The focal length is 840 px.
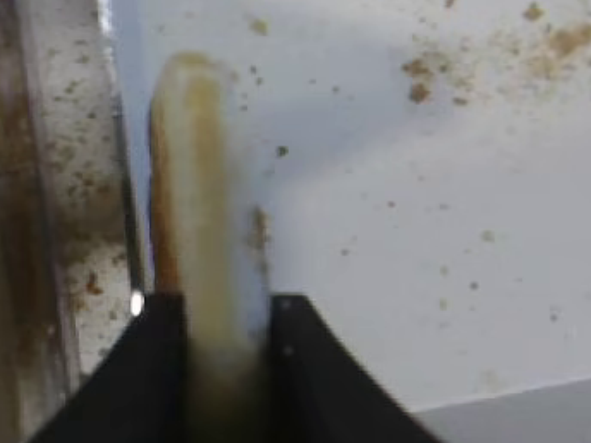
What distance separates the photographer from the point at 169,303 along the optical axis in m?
0.113

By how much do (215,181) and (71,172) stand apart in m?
0.114

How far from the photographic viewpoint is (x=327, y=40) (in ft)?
0.726

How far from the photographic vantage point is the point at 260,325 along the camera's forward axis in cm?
10.8

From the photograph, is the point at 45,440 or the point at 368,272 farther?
the point at 368,272

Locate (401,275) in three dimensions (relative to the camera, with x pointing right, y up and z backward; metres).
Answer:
(0.029, -0.015, -0.237)

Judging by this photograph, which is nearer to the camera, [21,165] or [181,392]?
[181,392]

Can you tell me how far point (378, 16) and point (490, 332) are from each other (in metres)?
0.094

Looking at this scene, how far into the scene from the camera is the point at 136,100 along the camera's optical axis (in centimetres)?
21.1

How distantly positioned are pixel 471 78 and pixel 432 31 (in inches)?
0.67

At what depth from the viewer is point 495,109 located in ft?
0.775

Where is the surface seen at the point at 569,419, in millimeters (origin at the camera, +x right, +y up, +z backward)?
(74, -54, -244)

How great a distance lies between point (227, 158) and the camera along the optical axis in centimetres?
11.0

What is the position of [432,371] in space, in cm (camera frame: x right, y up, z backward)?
(3.8, -4.2, -24.4)

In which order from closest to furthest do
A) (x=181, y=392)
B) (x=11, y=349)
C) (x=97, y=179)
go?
(x=181, y=392) < (x=11, y=349) < (x=97, y=179)

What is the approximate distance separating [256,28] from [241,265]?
122 mm

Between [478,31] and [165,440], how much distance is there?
17.1cm

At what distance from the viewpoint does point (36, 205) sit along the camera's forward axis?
211mm

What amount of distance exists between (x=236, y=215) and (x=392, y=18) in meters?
0.132

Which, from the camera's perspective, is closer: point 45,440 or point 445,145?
point 45,440

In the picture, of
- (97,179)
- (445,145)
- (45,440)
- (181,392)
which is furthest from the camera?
(445,145)

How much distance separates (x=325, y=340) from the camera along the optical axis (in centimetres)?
10.3

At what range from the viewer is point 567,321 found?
0.827 ft
